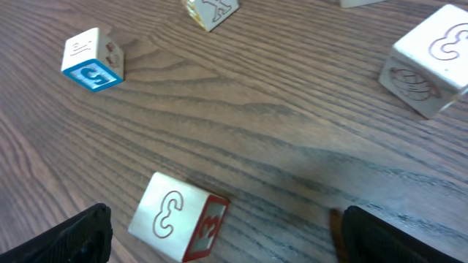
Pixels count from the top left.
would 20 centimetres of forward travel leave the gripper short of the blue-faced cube no
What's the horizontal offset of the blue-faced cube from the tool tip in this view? 9.7 centimetres left
